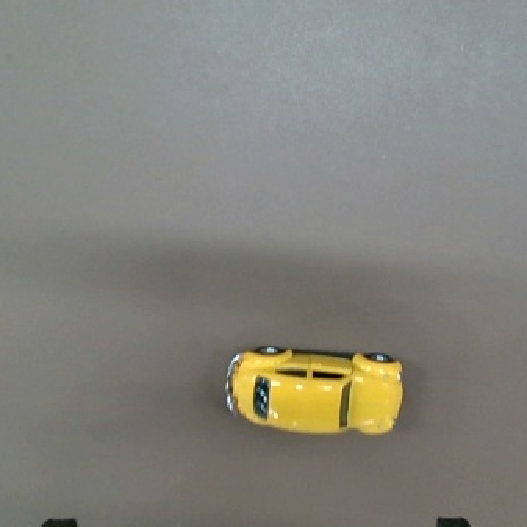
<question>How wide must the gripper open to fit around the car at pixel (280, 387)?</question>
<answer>I'd put it at 5.0 cm.</answer>
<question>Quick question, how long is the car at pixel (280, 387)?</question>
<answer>around 10.9 cm</answer>
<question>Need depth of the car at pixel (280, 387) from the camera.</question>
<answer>It's roughly 35.8 cm from the lens.</answer>
